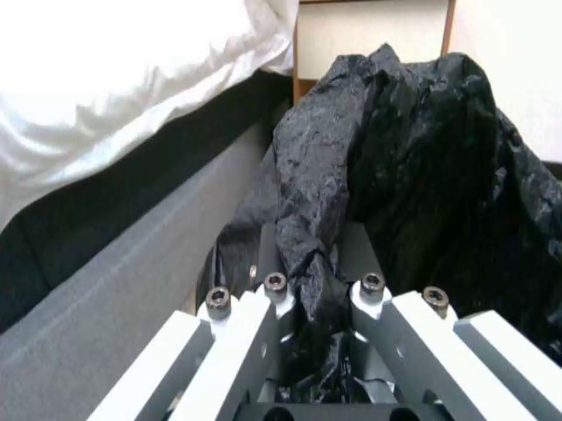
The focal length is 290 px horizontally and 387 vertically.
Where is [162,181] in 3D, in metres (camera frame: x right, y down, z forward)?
(-0.220, -0.044, 0.528)

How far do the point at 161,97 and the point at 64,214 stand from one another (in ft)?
0.589

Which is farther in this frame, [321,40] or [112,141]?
[321,40]

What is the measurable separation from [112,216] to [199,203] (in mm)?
209

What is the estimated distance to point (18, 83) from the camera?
273mm

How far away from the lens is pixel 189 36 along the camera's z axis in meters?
0.465

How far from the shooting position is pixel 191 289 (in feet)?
2.047

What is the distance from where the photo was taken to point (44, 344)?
362 mm

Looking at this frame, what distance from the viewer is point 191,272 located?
0.624 meters

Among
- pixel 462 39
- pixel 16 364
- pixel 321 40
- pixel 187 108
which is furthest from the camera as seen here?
pixel 462 39

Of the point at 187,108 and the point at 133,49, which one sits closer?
the point at 133,49

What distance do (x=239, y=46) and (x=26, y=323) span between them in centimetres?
48.1

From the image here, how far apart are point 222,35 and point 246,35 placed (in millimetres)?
76

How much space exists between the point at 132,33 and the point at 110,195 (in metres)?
0.178

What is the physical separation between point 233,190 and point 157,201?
27.5 cm

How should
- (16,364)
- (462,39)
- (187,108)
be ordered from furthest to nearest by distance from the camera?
(462,39) → (187,108) → (16,364)

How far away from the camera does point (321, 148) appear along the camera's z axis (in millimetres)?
138

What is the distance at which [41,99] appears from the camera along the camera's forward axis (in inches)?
11.36

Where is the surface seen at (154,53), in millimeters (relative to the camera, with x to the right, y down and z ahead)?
(-183, -172, 409)

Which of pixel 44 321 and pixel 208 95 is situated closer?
pixel 44 321

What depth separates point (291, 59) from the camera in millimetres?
821

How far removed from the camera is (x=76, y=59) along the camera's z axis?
0.318 metres

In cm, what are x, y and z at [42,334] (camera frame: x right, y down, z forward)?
(-30.3, 11.4, 36.1)
